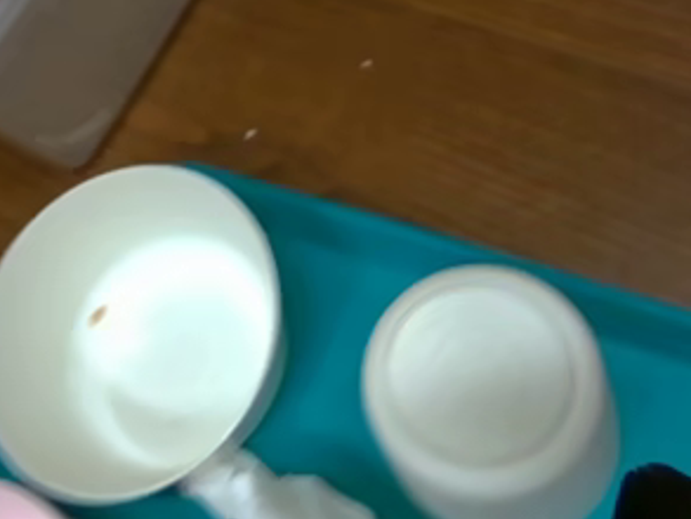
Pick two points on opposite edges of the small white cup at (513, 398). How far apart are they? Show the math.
Physical size ≈ 5.6 cm
Edge pixels: (379, 443), (603, 369)
Size in pixels = √((603 - 379)² + (443 - 369)²) = 236 px
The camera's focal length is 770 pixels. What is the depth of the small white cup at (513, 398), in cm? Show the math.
Distance = focal length × physical size / size in pixels = 770 × 5.6 / 236 = 18.3 cm
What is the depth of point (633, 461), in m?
0.238
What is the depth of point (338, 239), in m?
0.298
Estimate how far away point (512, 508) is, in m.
0.189
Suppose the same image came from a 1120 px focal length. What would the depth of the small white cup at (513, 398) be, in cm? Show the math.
Distance = focal length × physical size / size in pixels = 1120 × 5.6 / 236 = 26.6 cm
